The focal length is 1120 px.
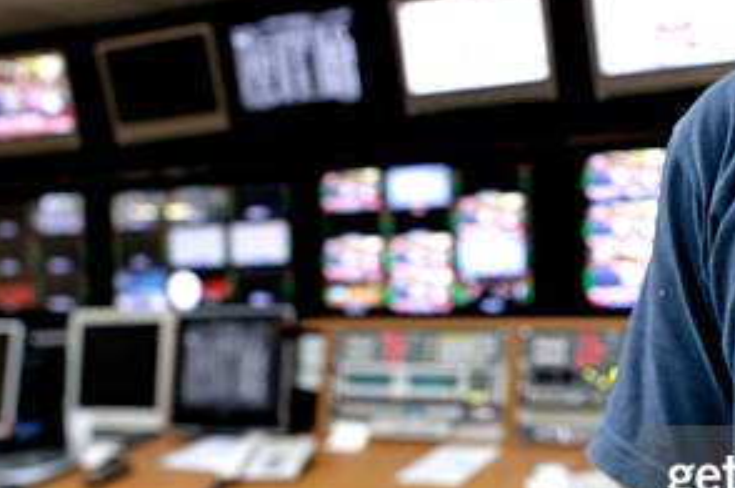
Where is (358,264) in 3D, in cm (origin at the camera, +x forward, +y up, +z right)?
(472, -9, -3)

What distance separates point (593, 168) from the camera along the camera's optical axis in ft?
13.8

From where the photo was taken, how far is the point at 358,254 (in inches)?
186

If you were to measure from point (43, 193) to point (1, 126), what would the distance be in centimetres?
36

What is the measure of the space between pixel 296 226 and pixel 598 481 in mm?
2696

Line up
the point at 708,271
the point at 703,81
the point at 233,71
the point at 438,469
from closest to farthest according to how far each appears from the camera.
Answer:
the point at 708,271
the point at 438,469
the point at 703,81
the point at 233,71

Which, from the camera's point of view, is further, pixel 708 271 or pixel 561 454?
pixel 561 454

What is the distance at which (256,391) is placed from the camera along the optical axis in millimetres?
3293

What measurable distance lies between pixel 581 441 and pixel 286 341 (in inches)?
37.8

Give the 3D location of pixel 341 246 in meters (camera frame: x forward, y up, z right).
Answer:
(4.78, -0.01, -0.11)

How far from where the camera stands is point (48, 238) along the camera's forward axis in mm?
5497

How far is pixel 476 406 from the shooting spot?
2956 millimetres

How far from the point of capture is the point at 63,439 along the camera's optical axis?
3.82m

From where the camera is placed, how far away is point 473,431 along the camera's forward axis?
293cm

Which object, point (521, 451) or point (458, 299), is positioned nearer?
point (521, 451)

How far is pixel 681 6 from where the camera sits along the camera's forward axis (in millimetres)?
3916

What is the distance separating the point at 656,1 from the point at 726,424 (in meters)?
3.56

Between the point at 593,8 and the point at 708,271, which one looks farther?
the point at 593,8

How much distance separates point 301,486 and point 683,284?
222 centimetres

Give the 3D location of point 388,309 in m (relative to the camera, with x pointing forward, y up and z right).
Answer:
(4.63, -0.27, 0.09)

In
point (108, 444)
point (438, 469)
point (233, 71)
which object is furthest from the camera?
point (233, 71)

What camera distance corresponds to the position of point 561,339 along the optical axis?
2.88 metres

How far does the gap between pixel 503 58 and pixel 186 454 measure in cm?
200
